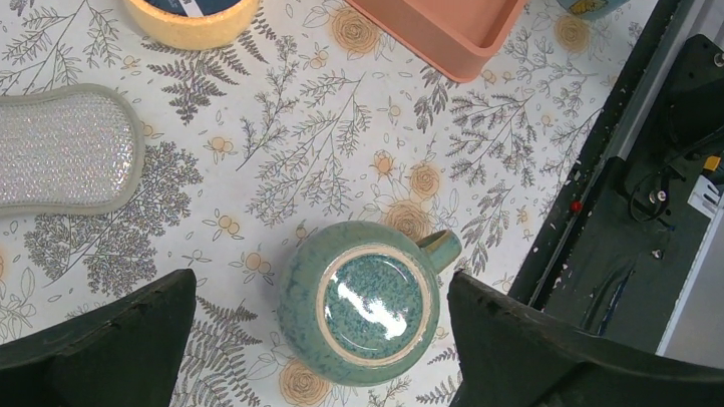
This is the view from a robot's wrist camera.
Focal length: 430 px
### Point to the sponge, then give the depth in meters.
[18, 156], 0.29 m

